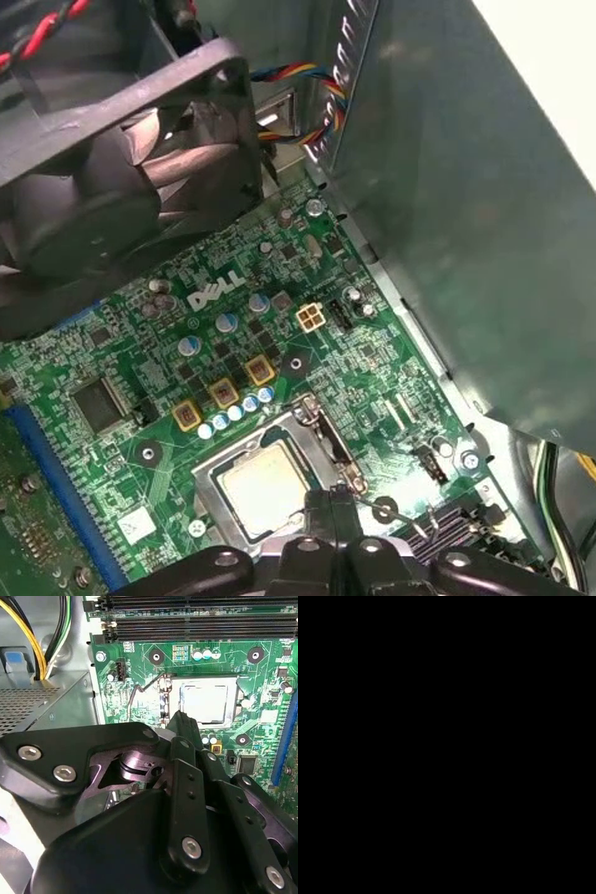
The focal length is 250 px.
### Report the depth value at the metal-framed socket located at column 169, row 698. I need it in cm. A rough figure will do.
20 centimeters

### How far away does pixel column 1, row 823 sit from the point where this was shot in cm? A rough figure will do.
8 centimeters

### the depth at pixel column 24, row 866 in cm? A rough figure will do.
12 centimeters

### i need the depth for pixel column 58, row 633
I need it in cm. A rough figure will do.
18 centimeters

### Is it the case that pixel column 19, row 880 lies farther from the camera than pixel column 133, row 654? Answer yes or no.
no

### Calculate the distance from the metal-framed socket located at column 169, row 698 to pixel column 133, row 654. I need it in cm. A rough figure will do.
4 centimeters

